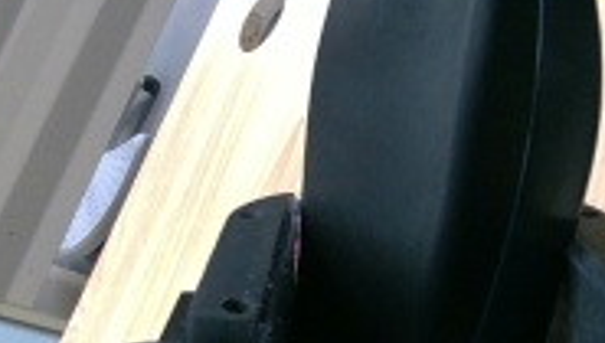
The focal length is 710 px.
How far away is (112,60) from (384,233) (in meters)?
1.523

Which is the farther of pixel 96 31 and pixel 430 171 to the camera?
pixel 96 31

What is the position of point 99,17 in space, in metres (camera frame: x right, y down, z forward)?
(-0.411, -0.312, 1.488)

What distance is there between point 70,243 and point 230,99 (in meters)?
1.631

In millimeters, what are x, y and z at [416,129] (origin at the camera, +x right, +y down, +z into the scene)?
(12, -4, 71)

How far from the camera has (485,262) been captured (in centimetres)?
6.9

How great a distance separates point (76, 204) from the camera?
151.1cm

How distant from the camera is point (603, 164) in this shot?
0.776 feet

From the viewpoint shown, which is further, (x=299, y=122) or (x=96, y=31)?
(x=96, y=31)

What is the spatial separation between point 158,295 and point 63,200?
1.123 meters

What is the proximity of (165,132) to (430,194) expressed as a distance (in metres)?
0.484

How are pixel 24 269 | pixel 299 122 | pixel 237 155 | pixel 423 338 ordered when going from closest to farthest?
pixel 423 338 < pixel 299 122 < pixel 237 155 < pixel 24 269

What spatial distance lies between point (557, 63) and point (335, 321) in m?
0.035

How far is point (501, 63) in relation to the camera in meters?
0.068

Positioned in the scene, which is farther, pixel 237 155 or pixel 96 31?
pixel 96 31

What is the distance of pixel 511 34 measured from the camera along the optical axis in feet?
0.223

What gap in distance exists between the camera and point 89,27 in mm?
1480

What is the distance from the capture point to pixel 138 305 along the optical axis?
1.510 feet

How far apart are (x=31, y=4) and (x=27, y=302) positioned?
58.9 centimetres

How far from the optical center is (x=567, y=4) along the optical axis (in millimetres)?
69

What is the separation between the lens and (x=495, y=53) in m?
0.068

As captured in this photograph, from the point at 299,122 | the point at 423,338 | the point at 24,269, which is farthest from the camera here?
the point at 24,269

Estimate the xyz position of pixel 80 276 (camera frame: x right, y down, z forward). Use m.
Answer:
(-0.602, 0.286, 1.948)
